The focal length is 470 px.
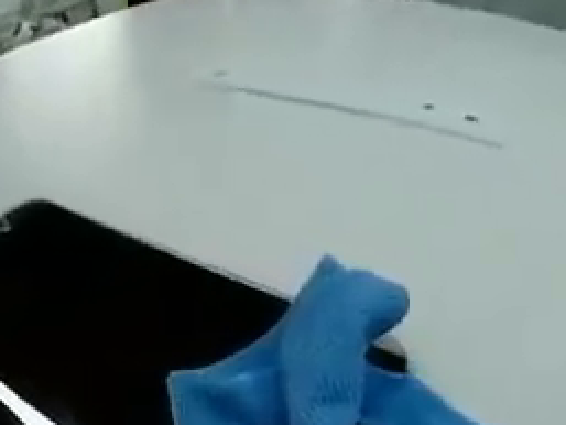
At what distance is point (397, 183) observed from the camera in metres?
0.257

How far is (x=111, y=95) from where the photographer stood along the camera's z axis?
40.2cm

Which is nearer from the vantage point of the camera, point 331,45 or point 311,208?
point 311,208

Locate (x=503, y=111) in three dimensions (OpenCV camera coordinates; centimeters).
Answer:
(18.2, -8.7, 35.0)

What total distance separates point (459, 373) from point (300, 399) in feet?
0.237

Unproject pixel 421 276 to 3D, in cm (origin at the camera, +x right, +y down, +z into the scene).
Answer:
(6.0, 2.7, 19.4)

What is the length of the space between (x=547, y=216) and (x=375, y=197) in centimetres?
9.8

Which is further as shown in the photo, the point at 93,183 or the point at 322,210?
the point at 93,183

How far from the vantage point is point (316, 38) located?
0.538 meters

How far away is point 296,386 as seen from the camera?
0.115 meters

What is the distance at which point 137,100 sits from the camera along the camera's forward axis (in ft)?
1.262

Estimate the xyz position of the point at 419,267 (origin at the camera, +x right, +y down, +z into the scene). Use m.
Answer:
(0.060, 0.024, 0.199)

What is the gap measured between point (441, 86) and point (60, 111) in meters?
0.344

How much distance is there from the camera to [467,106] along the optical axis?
0.355 metres

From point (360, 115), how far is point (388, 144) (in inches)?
1.96

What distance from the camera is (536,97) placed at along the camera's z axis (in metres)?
0.382

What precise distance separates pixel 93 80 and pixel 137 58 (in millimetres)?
76

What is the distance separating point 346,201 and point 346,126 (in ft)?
0.319

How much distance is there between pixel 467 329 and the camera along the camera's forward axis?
0.168 meters

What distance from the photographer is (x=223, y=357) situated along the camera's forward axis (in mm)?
155

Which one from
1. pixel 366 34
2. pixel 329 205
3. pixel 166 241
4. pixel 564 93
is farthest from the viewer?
pixel 366 34

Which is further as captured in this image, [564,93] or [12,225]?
[564,93]

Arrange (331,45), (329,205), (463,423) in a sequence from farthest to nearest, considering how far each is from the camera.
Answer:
(331,45) > (329,205) > (463,423)
